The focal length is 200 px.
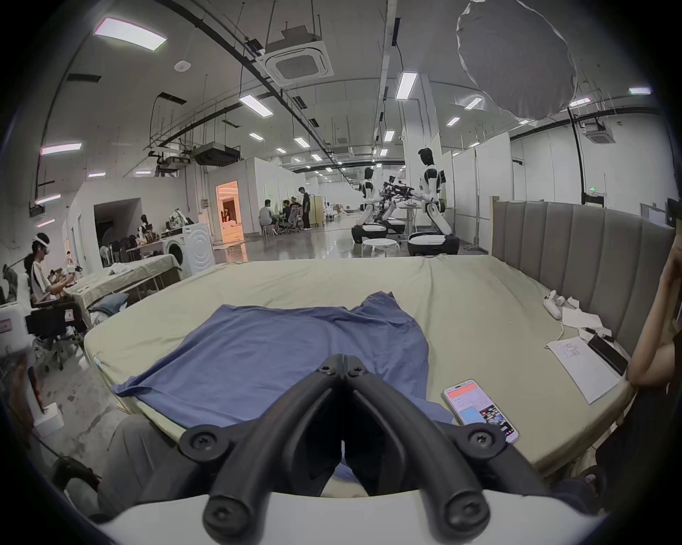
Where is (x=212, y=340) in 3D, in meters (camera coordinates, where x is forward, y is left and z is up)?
(0.449, 0.340, -0.179)

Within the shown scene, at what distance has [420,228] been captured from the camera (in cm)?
535.1

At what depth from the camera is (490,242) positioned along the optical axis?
1.048 meters

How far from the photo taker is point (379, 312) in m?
0.537

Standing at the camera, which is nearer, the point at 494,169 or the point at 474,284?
the point at 474,284

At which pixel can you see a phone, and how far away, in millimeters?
(480,410), 219 millimeters

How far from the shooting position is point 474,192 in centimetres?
284.8

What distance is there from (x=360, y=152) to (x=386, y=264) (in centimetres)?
831.1

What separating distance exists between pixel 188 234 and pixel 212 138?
660.6 centimetres

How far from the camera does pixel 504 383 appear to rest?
0.840 ft

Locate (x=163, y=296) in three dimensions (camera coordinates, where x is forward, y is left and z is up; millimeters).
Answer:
(791, 932, -126)

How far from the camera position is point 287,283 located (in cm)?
86.9

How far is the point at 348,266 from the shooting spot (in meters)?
1.065

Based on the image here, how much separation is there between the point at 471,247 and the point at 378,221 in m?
2.429

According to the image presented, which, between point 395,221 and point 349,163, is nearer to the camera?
point 395,221

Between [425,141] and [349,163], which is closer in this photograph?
[425,141]

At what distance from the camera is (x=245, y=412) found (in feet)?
0.851

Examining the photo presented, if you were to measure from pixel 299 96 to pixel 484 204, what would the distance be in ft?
22.999
